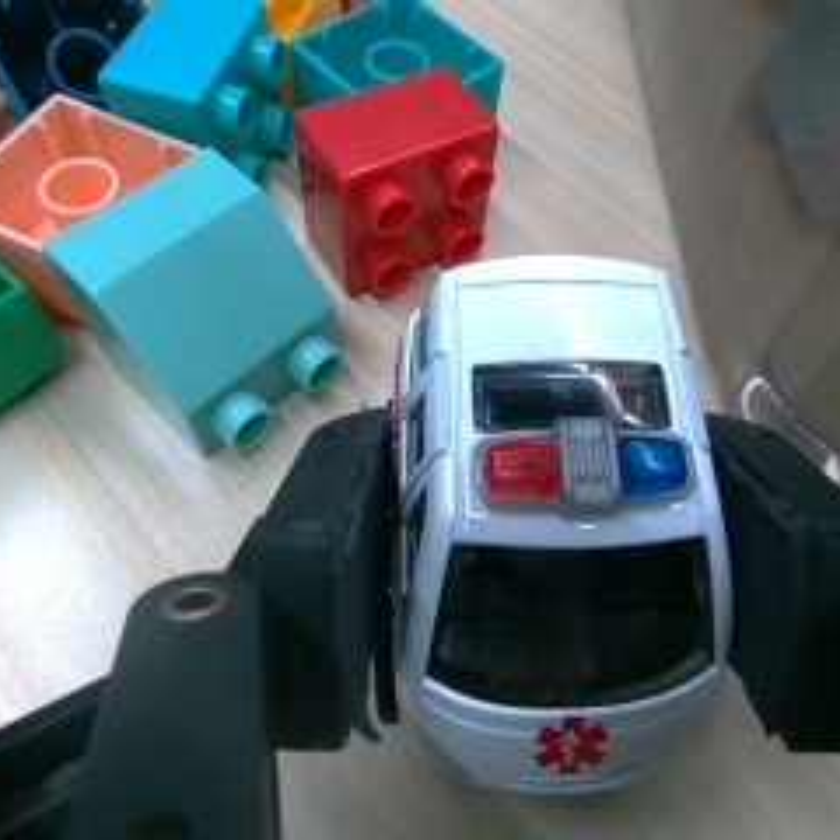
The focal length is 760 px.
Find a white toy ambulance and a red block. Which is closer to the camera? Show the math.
White toy ambulance: at (561, 568), depth ≈ 7.8 cm
Red block: at (397, 145), depth ≈ 13.0 cm
Comparison: 7.8 < 13.0
Closer: white toy ambulance
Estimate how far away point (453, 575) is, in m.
0.077
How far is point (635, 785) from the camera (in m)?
0.112
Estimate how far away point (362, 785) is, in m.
0.109
